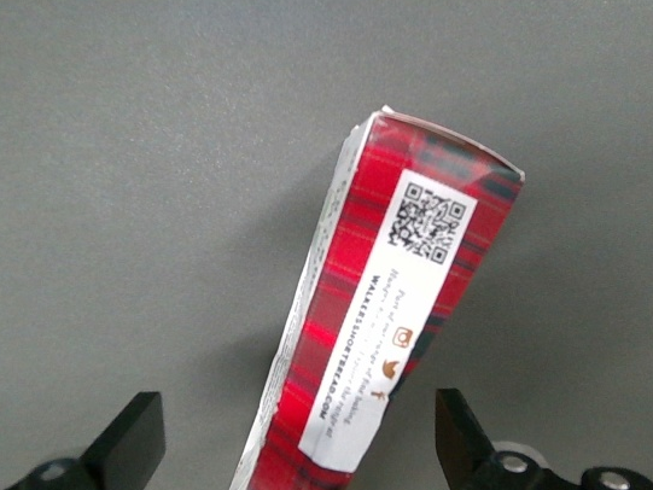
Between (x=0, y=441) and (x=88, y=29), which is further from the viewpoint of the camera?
(x=0, y=441)

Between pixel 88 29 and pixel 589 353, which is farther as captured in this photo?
pixel 589 353

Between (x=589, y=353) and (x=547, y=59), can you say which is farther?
(x=589, y=353)

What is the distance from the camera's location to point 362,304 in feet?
0.360

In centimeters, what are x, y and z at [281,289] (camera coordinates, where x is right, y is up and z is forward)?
(-2.1, -2.0, 21.8)

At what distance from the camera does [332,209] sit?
0.393 feet

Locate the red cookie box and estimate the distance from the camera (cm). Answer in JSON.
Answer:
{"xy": [380, 334], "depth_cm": 11.0}

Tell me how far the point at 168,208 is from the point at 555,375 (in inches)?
7.87

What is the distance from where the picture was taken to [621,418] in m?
0.228

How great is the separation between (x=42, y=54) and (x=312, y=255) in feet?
0.474

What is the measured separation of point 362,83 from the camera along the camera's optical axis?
8.01 inches

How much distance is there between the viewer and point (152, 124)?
0.676ft

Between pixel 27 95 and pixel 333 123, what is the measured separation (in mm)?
134

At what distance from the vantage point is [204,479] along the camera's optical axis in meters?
0.233

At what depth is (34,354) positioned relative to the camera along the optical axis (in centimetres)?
22.2

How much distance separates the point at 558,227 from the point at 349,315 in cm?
14.7

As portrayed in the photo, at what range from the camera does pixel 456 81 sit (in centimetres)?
20.4

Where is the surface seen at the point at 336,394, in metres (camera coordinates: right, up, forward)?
(0.002, -0.035, 0.111)
